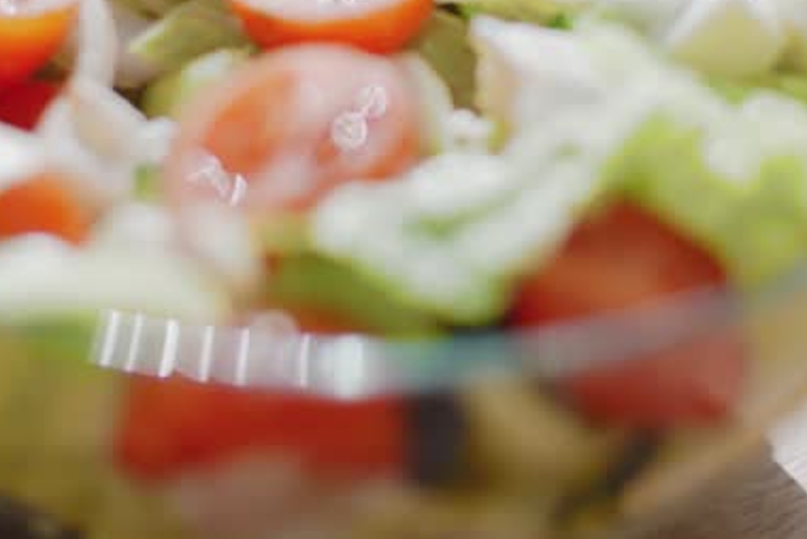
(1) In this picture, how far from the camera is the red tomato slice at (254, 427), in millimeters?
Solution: The depth is 289 millimeters.
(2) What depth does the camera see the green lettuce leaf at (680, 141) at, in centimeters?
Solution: About 30.9 centimeters from the camera.
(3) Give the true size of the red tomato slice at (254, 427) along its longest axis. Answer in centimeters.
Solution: I'd put the red tomato slice at (254, 427) at 3.5 centimeters.
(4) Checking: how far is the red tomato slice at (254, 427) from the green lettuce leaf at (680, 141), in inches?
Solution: Straight line: 2.6 inches.
